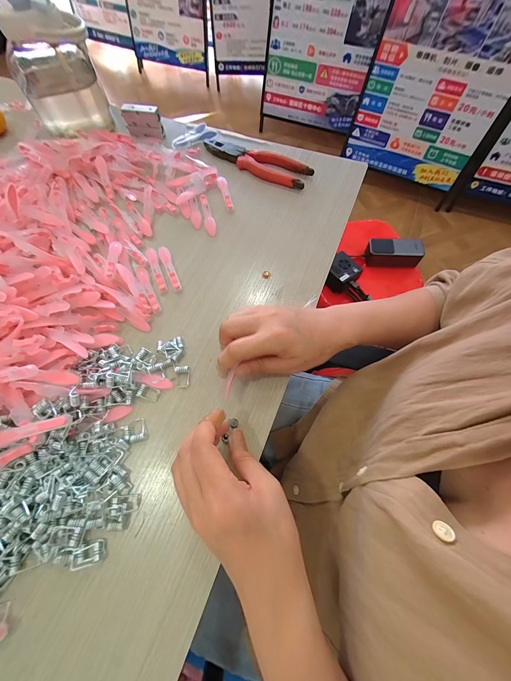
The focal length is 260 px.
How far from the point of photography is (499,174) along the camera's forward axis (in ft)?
4.053

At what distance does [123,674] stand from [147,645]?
24 millimetres

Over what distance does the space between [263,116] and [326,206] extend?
1658mm

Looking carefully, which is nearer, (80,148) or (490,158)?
(80,148)

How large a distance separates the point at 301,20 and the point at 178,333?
181.7 centimetres

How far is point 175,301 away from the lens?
12.83 inches

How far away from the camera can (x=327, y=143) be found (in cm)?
159.2

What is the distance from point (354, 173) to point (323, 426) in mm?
390

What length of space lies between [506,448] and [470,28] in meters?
1.806

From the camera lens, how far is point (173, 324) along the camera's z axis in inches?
12.41

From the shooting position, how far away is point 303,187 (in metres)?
0.380

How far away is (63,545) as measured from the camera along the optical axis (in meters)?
0.225

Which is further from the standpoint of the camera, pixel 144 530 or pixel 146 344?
pixel 146 344

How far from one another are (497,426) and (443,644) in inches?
4.60

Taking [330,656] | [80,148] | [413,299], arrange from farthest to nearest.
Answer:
[80,148] > [413,299] > [330,656]

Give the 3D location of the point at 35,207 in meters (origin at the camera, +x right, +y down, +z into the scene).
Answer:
(-0.299, -0.181, 0.356)

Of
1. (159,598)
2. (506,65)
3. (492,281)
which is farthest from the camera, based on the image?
(506,65)

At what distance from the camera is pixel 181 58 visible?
6.192ft

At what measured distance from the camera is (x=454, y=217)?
54.17 inches

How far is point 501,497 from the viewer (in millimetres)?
160

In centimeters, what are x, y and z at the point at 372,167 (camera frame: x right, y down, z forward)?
(59.8, -88.5, 134.1)

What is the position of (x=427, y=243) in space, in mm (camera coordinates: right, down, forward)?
(866, -486, 1318)

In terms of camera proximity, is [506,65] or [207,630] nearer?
[207,630]
